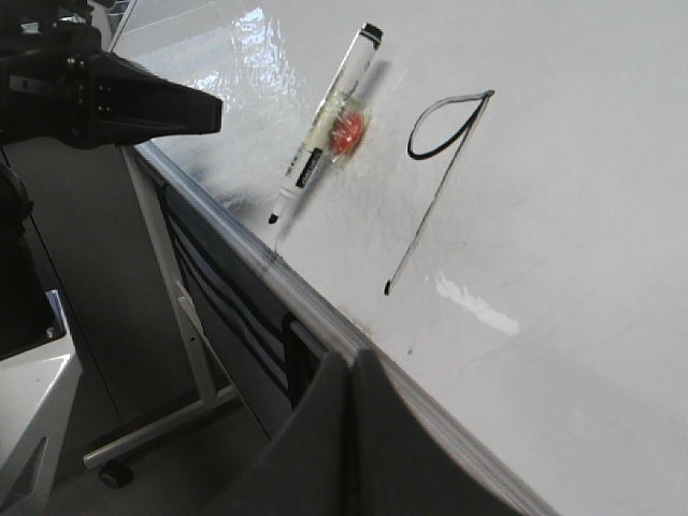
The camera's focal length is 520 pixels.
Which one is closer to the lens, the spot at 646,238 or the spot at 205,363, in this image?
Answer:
the spot at 646,238
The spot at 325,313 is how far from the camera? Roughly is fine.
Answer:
31 cm
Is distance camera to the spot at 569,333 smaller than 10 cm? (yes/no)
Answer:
no
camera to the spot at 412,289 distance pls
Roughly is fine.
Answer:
27 cm
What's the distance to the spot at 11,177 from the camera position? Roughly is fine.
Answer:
42 cm
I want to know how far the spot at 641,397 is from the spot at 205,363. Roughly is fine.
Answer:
121 cm
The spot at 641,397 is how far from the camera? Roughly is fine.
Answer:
19 cm
